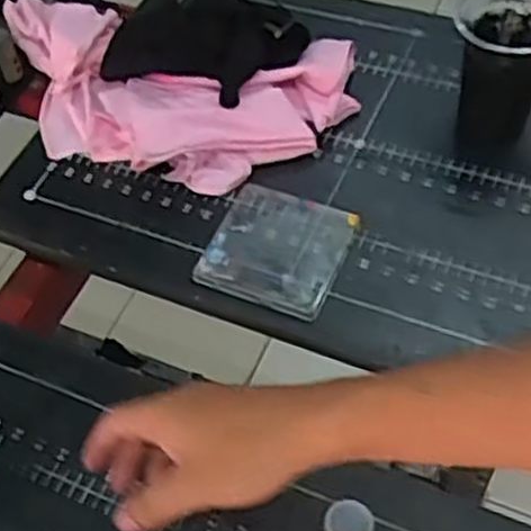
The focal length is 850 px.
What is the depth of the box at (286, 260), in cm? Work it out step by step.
Edges: (216, 230), (338, 274)
Physical size ≈ 10.5 cm
Size in pixels = √((338 − 216)² + (274 − 230)²) = 130 px
Distance = focal length × physical size ÷ size in pixels = 850 × 10.5 ÷ 130 = 68.7 cm
